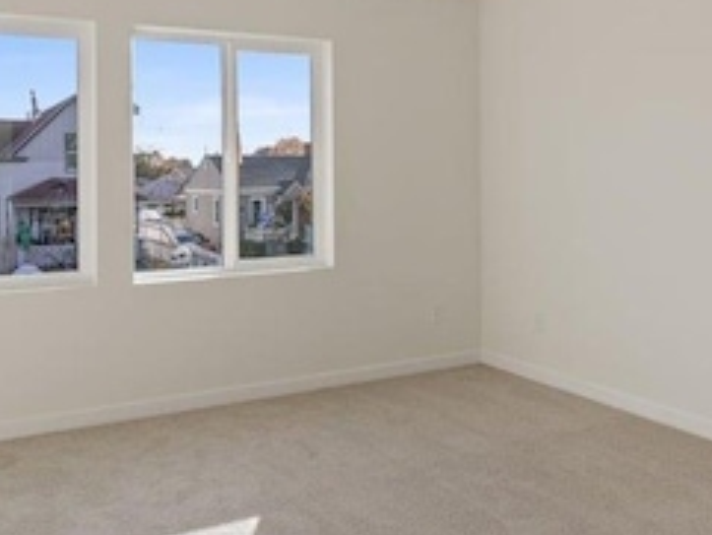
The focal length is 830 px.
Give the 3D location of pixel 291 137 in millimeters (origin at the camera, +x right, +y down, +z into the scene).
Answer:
(-417, -833, 5117)

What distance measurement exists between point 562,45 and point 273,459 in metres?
2.94

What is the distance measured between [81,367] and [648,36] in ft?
11.5

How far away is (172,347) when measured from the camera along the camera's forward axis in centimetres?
464

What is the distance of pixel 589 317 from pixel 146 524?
9.25 ft

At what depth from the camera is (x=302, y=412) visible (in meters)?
4.69

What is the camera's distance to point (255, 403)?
4848 mm

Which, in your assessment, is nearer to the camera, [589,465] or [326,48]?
[589,465]

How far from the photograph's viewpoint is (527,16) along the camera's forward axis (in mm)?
5183

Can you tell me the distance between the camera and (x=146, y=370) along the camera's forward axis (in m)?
4.57

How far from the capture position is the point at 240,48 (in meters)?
4.86

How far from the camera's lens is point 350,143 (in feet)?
16.9

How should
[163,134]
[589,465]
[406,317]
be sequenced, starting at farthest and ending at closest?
1. [406,317]
2. [163,134]
3. [589,465]

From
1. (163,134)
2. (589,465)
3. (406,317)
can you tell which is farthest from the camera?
(406,317)

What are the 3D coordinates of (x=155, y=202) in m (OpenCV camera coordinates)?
(-1.16, -0.39, 4.68)

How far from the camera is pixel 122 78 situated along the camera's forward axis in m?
4.32

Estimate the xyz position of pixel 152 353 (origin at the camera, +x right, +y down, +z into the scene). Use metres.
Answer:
(-1.12, 0.45, 4.57)

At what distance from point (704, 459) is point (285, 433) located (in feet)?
6.53

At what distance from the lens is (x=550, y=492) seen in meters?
3.62

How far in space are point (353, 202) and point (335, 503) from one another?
2183mm

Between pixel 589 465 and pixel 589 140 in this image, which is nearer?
pixel 589 465

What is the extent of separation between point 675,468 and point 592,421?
694 mm
